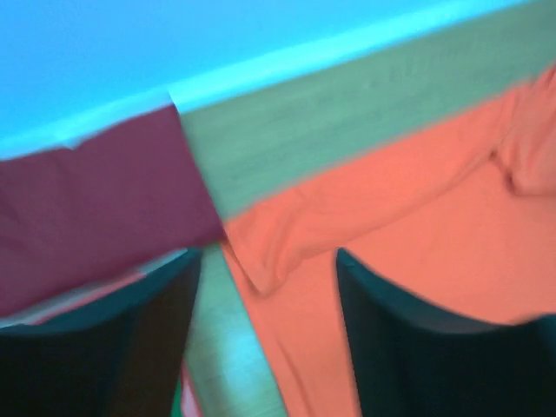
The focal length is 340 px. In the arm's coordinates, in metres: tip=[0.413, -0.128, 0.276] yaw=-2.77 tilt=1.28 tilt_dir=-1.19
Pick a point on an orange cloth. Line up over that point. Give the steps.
Orange cloth: at (433, 208)
Going straight down, the gripper lands at: (281, 320)
Offset right in the picture ≈ 0.199 m
Offset up in the picture ≈ 0.138 m
Picture right, in the arm's axes = (cos(yaw), sin(yaw)) = (cos(-2.77), sin(-2.77)) = (-0.932, -0.363)
Picture up, in the arm's axes = (-sin(yaw), cos(yaw)) = (0.363, -0.932)
Move = offset right × picture right + offset up × picture up = 0.199 × (-0.932, -0.363) + 0.138 × (0.363, -0.932) = (-0.135, -0.201) m
Goal = tip + move = (0.413, -0.128) + (-0.135, -0.201) = (0.278, -0.329) m
Length of the move = √((-0.135)² + (-0.201)²) = 0.242 m
Already lined up (within 0.02 m)? 0.242 ≥ 0.02, so no
